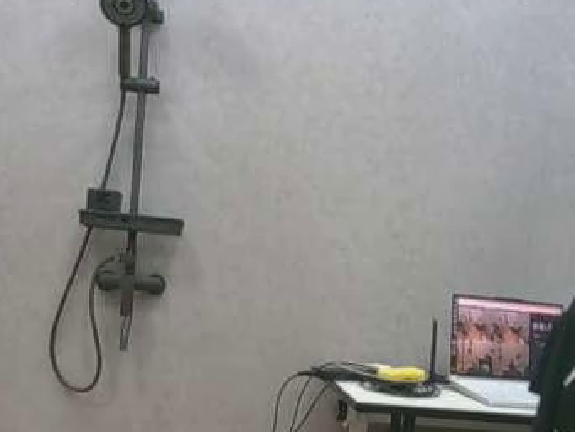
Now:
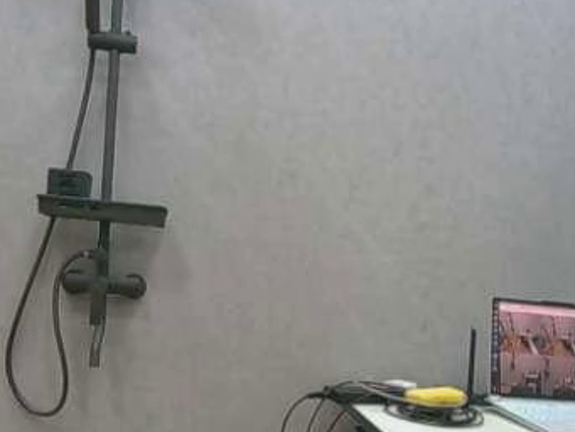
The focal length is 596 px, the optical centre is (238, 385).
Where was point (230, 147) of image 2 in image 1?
[235, 169]
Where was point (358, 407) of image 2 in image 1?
[339, 383]
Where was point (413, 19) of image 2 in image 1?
[388, 62]
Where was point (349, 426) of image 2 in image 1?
[332, 399]
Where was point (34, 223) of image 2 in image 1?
[75, 232]
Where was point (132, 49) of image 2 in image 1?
[156, 91]
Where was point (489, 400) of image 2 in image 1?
[449, 379]
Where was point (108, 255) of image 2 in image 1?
[135, 259]
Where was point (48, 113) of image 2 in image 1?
[86, 143]
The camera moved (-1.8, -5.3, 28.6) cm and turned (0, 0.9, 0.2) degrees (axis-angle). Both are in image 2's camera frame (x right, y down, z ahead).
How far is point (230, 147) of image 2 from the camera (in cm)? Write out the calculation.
In image 1: (235, 169)
Lens distortion: small
Without the rotation = (235, 169) rotated by (0, -0.9, -0.2) degrees = (225, 169)
Disparity in y = 169 - 147 = 22 px
Pixels from centre = 169 - 385 = -216 px
Depth = (focal length · move down - pixels from centre · move ahead) / disparity = (596 · (-5.3) - (-216) · 28.6) / 22 = (-3158.8 - (-6177.6)) / 22 = 3018.8 / 22 = 137.2 cm
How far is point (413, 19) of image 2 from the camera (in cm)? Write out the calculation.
In image 1: (388, 62)
Lens distortion: small
Without the rotation = (388, 62) rotated by (0, -0.9, -0.2) degrees = (377, 63)
Disparity in y = 63 - 19 = 44 px
Pixels from centre = 63 - 385 = -322 px
Depth = (focal length · move down - pixels from centre · move ahead) / disparity = (596 · (-5.3) - (-322) · 28.6) / 44 = (-3158.8 - (-9209.2)) / 44 = 6050.4 / 44 = 137.5 cm
